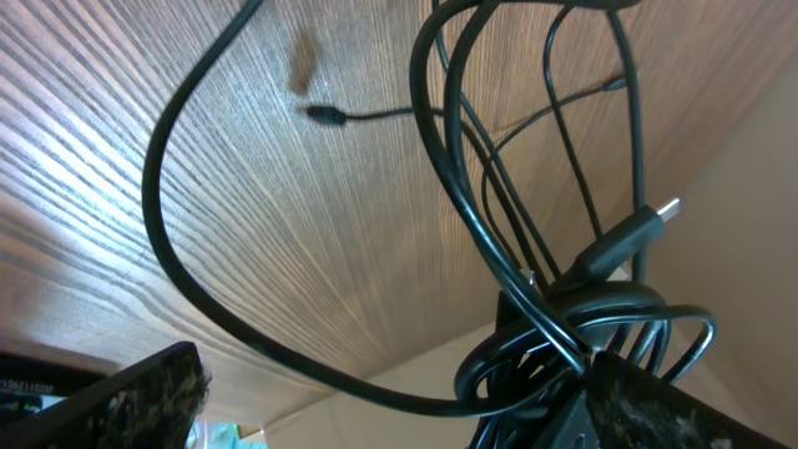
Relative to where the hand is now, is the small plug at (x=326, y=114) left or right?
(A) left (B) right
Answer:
A
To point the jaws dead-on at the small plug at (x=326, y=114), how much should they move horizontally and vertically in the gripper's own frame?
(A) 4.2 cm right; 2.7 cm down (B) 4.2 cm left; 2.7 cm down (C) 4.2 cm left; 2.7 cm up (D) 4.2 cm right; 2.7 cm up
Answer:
C
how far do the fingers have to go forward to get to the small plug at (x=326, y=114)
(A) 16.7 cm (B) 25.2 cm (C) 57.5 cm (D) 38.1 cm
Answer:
A
